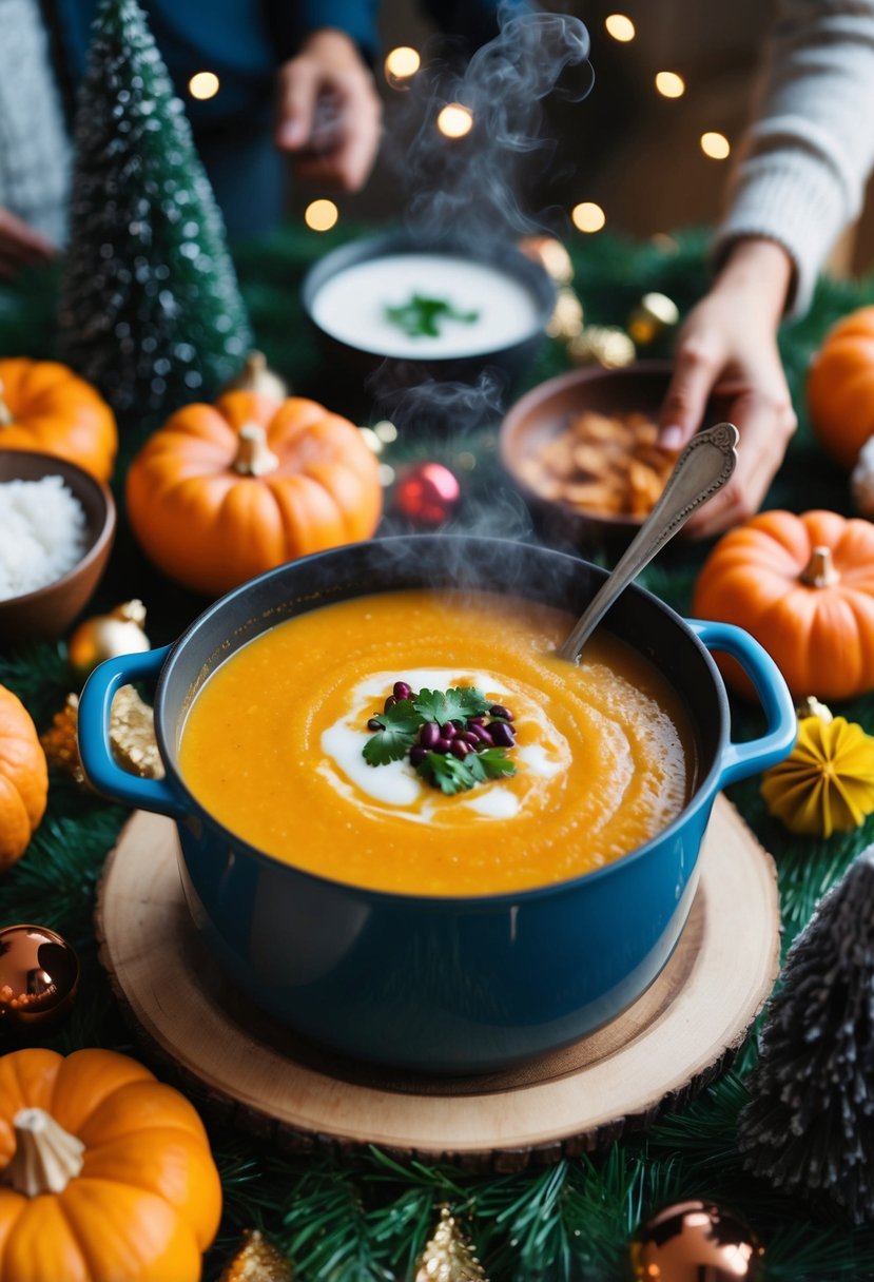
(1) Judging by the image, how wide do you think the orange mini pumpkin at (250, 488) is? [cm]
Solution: Around 13.1 centimeters
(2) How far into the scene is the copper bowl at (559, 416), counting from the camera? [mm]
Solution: Around 1126 millimeters
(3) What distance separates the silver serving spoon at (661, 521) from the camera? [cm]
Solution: Around 87.2 centimeters
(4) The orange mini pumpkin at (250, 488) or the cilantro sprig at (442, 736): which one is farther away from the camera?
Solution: The orange mini pumpkin
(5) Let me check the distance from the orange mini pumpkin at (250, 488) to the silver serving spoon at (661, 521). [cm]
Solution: Around 24.0 centimeters
